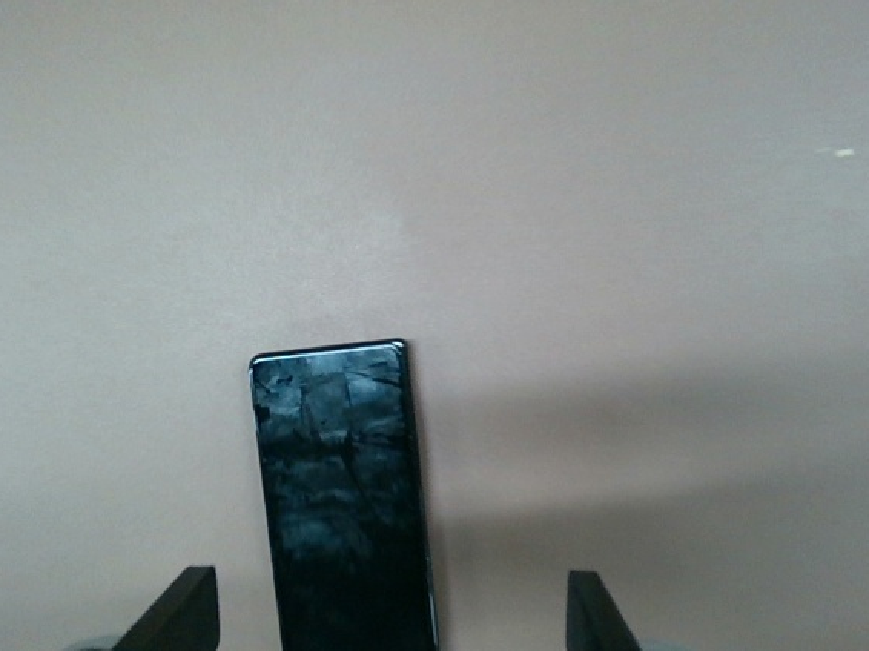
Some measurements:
Q: Project the fingertip-to-black phone near (335, 421) vector onto the approach axis: how long is it?
A: approximately 0.107 metres
Q: Is the black phone near (335, 421) within 0.02 metres of the gripper's line of approach?
A: nope
